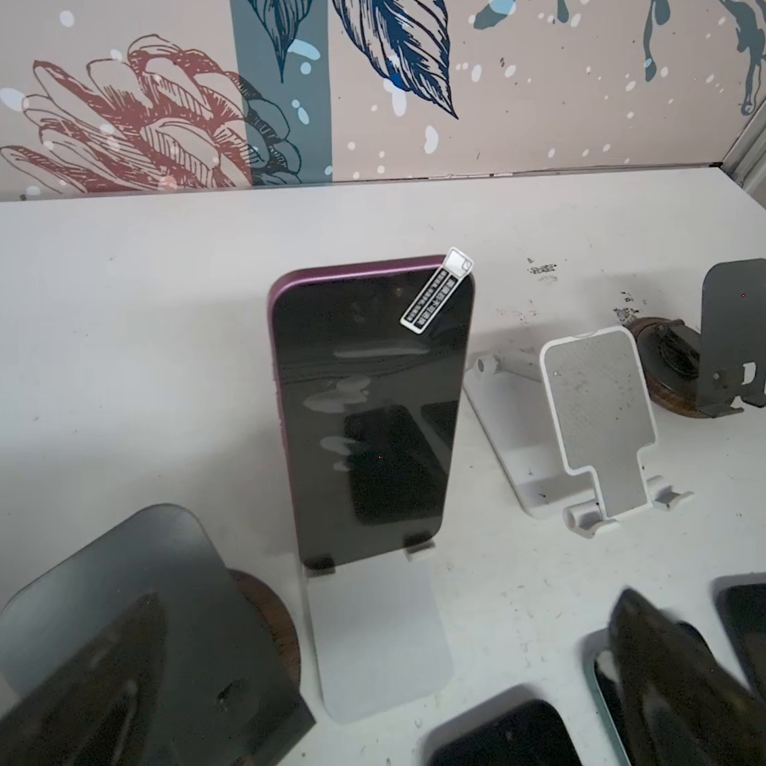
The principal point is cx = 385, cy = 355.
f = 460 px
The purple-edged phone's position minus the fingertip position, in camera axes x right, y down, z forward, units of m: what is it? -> (-0.006, -0.040, 0.073)
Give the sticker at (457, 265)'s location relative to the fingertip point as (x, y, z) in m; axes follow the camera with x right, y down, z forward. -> (0.025, -0.077, 0.058)
